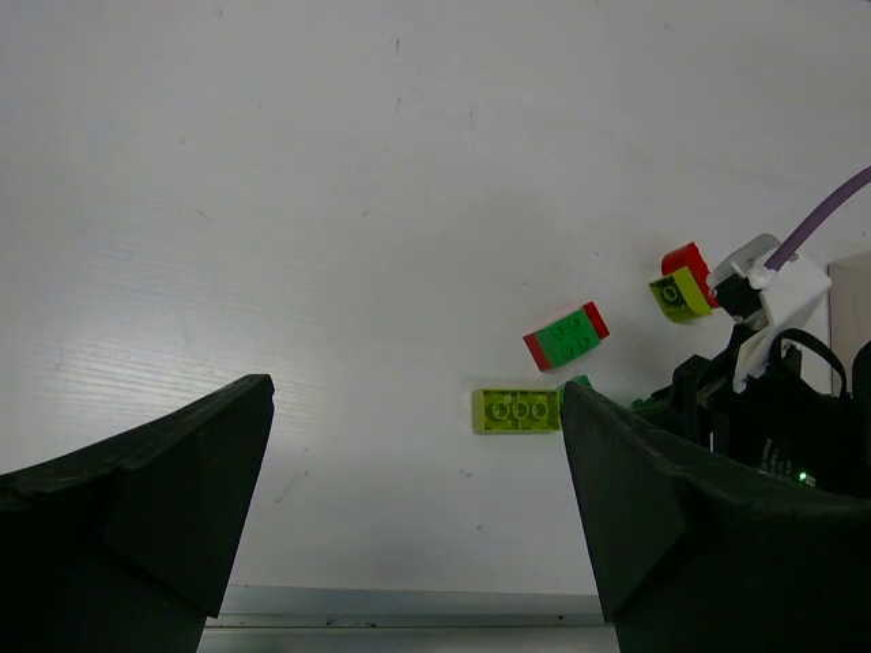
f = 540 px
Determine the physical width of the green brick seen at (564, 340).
4.2 cm.
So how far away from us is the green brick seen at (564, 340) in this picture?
39.8 cm.
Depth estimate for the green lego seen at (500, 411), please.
40.2 cm.
